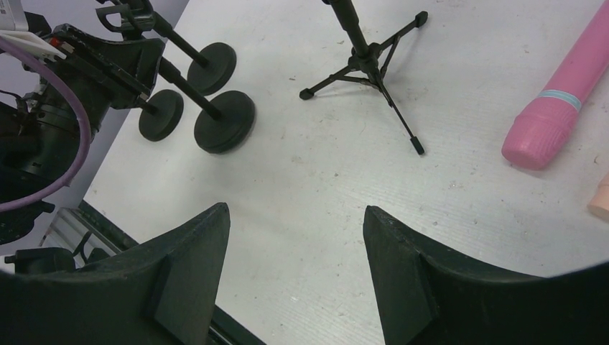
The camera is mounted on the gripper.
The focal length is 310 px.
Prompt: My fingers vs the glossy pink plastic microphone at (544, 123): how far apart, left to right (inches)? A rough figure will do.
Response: 9 in to the right

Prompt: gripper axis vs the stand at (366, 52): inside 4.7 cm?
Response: no

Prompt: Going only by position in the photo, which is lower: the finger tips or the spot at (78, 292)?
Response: the spot at (78, 292)

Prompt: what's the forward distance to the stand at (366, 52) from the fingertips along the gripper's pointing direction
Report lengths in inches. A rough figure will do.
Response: 10 in

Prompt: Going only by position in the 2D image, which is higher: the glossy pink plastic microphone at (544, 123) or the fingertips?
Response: the glossy pink plastic microphone at (544, 123)

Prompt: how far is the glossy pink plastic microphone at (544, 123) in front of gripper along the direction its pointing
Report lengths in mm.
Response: 128 mm

